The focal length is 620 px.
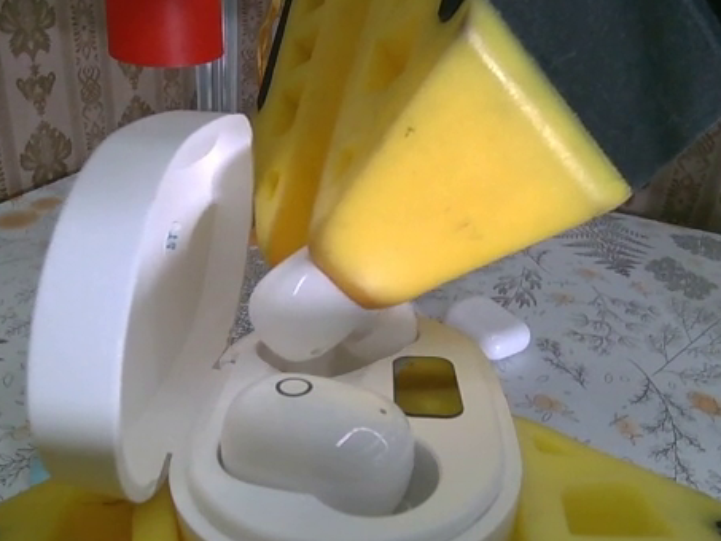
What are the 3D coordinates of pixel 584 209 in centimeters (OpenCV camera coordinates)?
(2.8, -0.8, 7.8)

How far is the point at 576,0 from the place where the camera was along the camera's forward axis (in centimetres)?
7.5

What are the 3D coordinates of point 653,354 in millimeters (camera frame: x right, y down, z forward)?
(208, 59, 449)

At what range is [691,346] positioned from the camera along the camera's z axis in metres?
0.463

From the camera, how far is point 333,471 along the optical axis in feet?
0.204

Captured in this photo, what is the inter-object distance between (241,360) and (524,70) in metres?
0.052

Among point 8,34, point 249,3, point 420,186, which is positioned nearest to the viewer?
point 420,186

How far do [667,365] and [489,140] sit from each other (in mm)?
424

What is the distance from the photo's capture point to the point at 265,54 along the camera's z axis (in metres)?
0.534

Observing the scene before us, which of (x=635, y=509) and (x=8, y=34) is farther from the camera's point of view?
(x=8, y=34)

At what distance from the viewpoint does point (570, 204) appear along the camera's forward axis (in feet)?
0.254

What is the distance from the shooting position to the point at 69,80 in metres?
0.634

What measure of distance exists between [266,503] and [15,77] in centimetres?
64.0

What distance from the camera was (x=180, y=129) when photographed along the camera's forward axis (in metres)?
0.065

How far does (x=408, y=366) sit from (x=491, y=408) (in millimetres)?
14

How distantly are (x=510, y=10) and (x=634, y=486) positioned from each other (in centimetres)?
5.5

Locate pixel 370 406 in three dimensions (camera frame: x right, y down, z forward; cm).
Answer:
(0.1, 1.5, 6.8)

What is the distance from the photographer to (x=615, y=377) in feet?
1.379

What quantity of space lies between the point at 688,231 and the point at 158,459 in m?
0.691

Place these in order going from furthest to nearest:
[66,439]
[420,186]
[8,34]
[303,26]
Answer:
[8,34] > [303,26] > [420,186] > [66,439]

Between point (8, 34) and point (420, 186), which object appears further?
point (8, 34)

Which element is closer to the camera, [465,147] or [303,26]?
[465,147]

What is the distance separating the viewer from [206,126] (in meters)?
0.067
